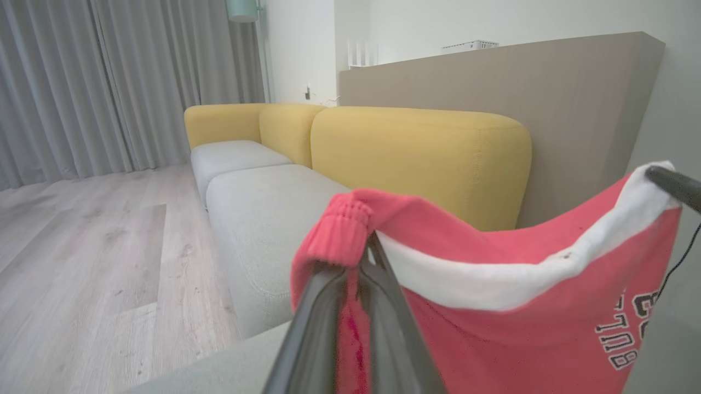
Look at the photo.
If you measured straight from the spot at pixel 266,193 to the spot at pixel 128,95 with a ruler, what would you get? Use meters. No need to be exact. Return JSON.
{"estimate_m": 2.85}

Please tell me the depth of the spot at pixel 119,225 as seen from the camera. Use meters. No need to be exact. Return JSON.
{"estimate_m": 1.66}

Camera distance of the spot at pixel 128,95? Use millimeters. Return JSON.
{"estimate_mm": 2728}

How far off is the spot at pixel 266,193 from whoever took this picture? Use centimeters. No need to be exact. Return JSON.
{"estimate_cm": 107}

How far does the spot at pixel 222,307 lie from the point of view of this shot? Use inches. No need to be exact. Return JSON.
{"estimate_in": 39}

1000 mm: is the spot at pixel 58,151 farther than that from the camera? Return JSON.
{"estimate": true}

